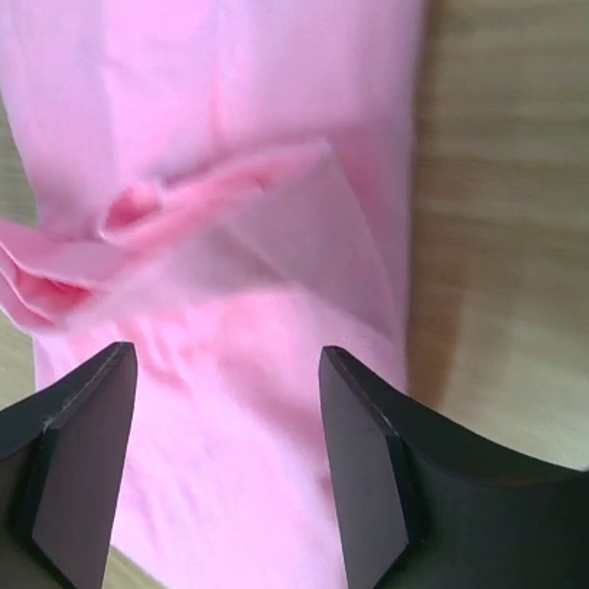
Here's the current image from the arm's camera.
What is the projected distance from the fingertips to the pink cloth at x=208, y=98 along the approach direction? Reply in plain English. -> It's 0.100 metres.
teleop check: sideways distance from claw to the pink cloth at x=208, y=98? Reply in plain English. -> Just about 0.007 metres to the left.
